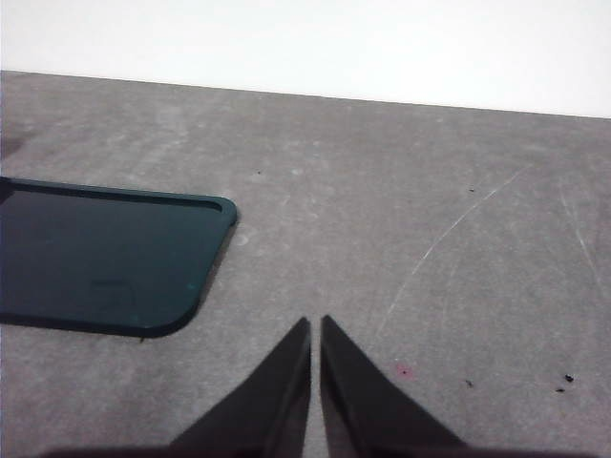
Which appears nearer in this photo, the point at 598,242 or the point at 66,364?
the point at 66,364

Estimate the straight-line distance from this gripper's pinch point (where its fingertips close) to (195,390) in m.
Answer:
0.142

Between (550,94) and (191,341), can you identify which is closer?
(191,341)

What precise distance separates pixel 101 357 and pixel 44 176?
0.836ft

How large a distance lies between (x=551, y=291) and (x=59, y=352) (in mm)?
332

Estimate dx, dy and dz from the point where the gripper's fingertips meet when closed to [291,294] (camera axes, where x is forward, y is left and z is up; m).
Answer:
(0.179, 0.016, -0.017)

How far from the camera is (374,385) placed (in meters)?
0.083

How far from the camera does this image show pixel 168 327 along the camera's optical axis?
26.6 centimetres

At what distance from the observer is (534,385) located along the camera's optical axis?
0.250m

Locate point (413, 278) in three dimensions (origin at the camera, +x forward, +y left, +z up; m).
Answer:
(0.325, -0.076, -0.038)

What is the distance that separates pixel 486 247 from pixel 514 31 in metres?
0.406

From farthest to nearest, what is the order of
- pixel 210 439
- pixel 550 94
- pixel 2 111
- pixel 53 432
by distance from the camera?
pixel 550 94
pixel 2 111
pixel 53 432
pixel 210 439

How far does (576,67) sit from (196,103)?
1.818ft

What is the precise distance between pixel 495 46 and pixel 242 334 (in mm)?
570

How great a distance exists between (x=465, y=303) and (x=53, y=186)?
0.369 m

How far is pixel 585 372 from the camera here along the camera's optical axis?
0.260 metres

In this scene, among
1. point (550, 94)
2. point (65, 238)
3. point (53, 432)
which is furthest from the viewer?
point (550, 94)

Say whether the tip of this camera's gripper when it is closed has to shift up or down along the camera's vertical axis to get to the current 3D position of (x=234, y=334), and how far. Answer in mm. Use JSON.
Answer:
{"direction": "down", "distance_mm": 37}

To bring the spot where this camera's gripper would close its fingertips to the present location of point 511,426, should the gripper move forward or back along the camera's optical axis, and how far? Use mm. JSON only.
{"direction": "forward", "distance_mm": 104}

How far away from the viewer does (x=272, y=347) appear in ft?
0.862

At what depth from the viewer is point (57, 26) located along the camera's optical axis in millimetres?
649

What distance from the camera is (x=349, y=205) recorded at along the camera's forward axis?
409 mm

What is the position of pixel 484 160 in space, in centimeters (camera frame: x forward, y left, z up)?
(51.6, -20.5, 8.0)

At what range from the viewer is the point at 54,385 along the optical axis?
232 mm

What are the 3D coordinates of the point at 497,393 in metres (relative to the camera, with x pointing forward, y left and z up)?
(0.244, -0.104, -0.094)

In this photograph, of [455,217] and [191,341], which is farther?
[455,217]

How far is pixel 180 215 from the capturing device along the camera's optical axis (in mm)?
374
